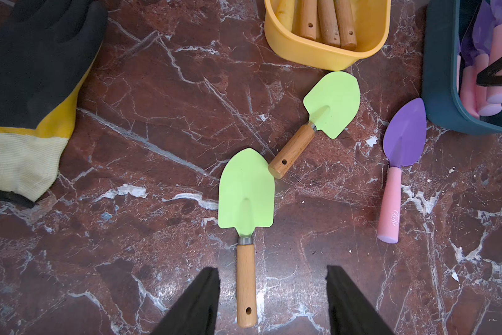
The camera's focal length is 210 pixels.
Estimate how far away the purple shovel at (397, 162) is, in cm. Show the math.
Real size ≈ 21.1 cm
Edges: (377, 237), (416, 98)
Size in the image = √((416 - 377)² + (237 - 98)²) = 144 px
Depth = focal length × real size / size in the image = 210 × 21.1 / 144 = 30.8 cm
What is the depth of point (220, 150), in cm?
27.6
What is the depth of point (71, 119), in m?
0.233
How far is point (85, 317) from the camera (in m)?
0.230
